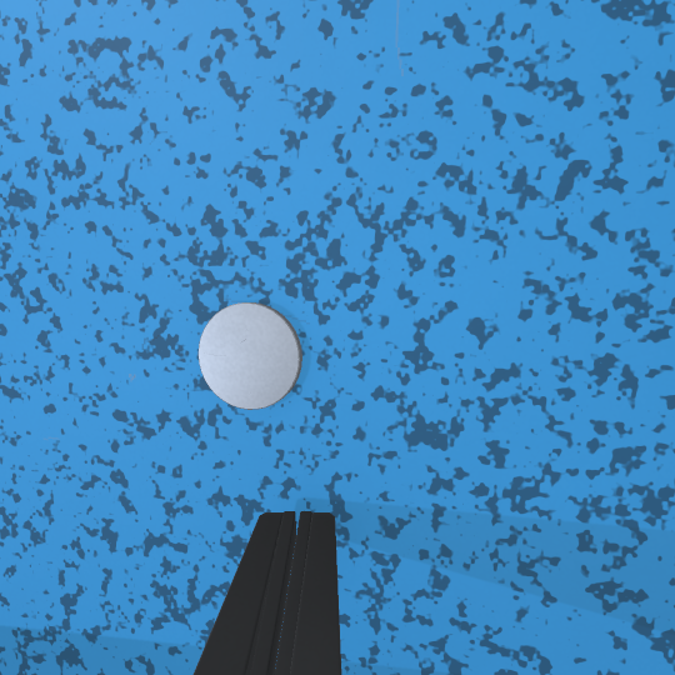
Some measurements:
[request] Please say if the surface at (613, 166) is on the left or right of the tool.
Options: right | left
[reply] right
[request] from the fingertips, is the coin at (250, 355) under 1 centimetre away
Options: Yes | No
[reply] No
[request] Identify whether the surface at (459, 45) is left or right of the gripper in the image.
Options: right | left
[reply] right
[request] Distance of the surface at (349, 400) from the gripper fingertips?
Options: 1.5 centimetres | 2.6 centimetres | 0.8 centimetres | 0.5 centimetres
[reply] 2.6 centimetres
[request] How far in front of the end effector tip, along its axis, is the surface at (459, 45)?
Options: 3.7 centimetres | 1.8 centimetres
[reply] 1.8 centimetres
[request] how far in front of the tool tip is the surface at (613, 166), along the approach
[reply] 0.7 centimetres
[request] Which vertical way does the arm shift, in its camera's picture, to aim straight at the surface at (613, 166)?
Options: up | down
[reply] up
